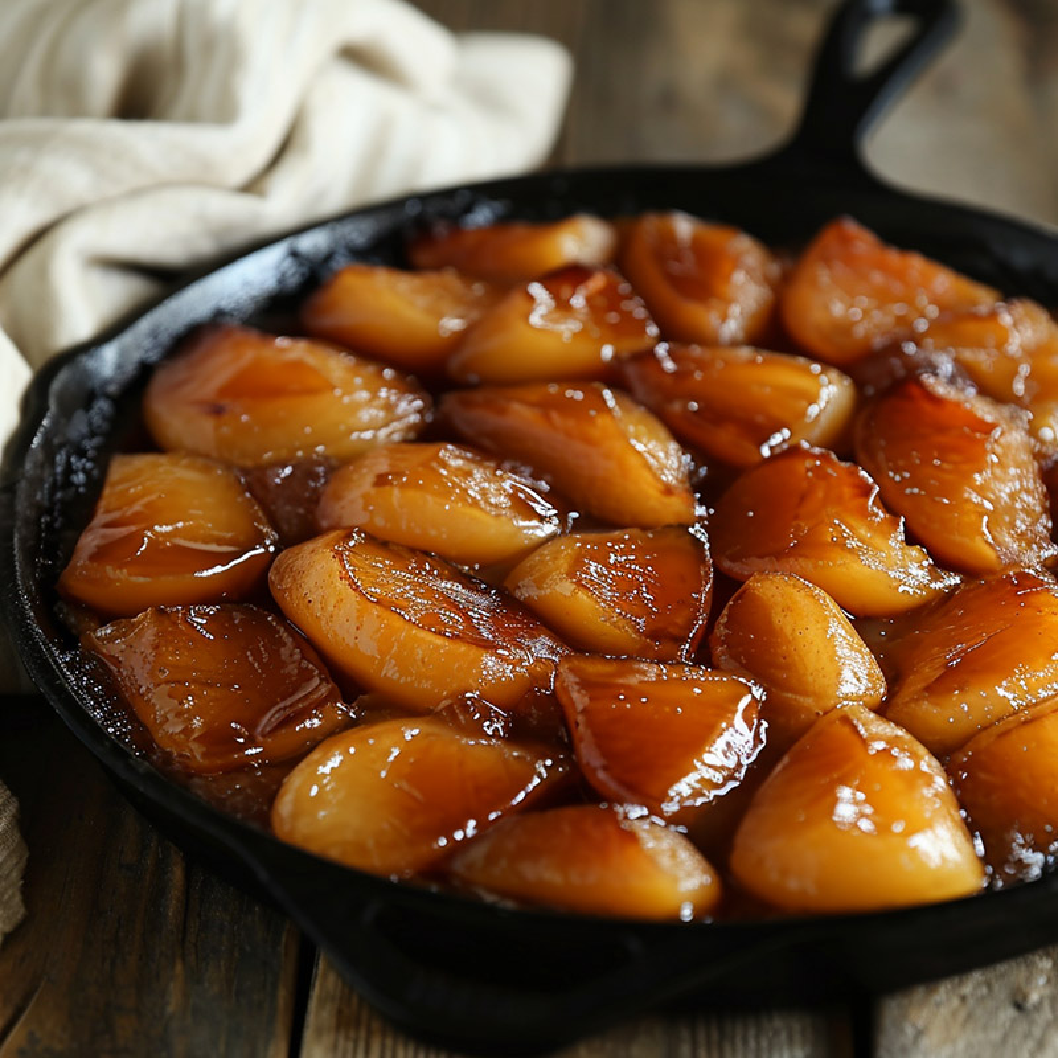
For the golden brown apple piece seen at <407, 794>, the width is 3 centimetres.
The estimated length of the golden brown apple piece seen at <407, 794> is 6 centimetres.
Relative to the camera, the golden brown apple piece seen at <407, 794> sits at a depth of 42 centimetres.
